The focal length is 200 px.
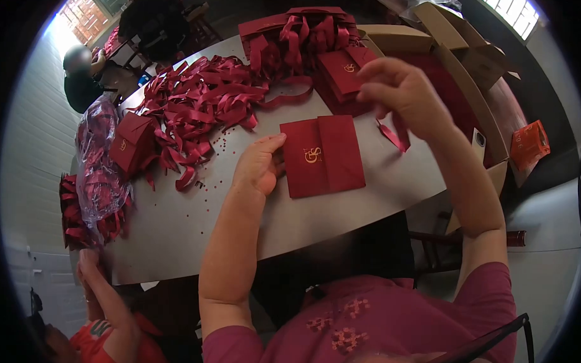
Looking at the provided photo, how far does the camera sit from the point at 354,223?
1.085 ft

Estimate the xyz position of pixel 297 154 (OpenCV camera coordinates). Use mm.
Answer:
(13, -47, 337)

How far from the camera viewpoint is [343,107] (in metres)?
0.371

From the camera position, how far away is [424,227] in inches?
37.46

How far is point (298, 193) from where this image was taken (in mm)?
334

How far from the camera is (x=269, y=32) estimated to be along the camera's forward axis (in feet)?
1.073

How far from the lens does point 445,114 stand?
0.168 meters

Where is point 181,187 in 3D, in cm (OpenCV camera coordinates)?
(-24.3, 1.1, 38.3)

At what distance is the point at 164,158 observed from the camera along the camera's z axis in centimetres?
39.3

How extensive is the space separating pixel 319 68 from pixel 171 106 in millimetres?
381

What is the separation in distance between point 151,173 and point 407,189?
59.4cm

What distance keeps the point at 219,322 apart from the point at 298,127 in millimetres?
355

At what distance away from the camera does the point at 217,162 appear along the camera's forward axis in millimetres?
395

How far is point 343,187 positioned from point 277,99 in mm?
246

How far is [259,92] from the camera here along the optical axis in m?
0.421

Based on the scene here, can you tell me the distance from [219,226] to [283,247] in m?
0.125

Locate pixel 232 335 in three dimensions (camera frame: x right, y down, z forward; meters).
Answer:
(-0.090, 0.226, 0.211)
